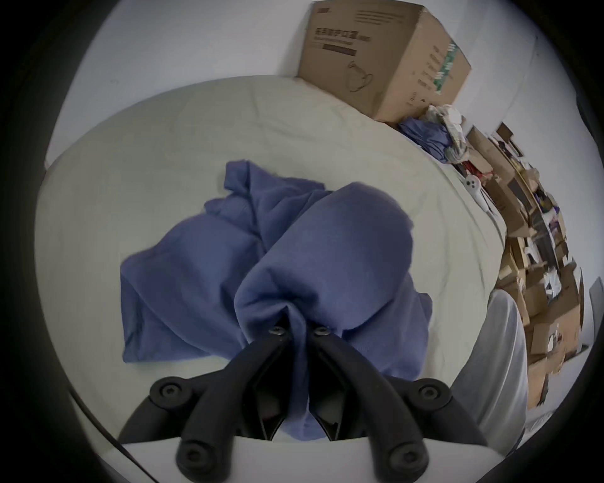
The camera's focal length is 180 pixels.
Q1. Work out how far the point at column 162, row 190 is from the camera's viewpoint. Answer in m. Just the number.
A1. 0.189

Q2. Compared with the point at column 305, row 295, is the point at column 450, row 273 farther from the camera? Answer yes or no.
A2. yes

Q3. Farther one, the point at column 396, row 115 or the point at column 439, row 327?
A3. point at column 396, row 115

Q4. Tell me how far into the scene the point at column 218, row 293 sits, measured from the camera. Answer in m. Just the number.
A4. 0.133

Q5. How far is the point at column 391, row 198 from me, looking through this camera, in m? Just the number.
A5. 0.247

Q6. How much distance lies between the point at column 218, row 293 and the point at column 162, row 190, point to point, in m? Just the number.
A6. 0.176

